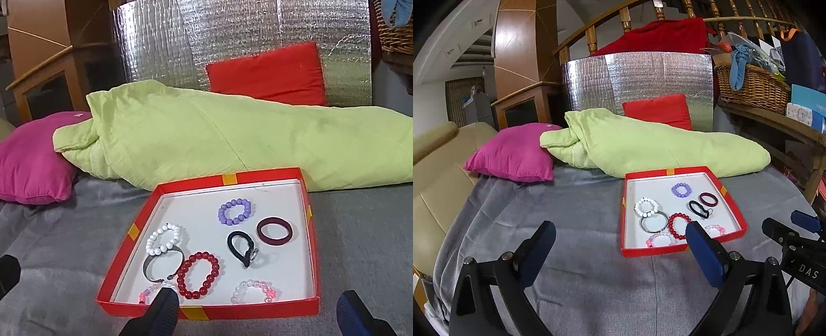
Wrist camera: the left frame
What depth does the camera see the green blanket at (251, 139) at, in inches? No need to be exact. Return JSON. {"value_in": 18}
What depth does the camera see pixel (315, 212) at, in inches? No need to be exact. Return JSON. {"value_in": 15}
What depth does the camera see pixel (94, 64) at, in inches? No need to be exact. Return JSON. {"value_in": 39}
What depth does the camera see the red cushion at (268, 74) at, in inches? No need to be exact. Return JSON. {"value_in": 35}
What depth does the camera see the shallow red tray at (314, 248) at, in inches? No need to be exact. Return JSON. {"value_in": 10}
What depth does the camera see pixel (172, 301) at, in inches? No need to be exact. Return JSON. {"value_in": 4}
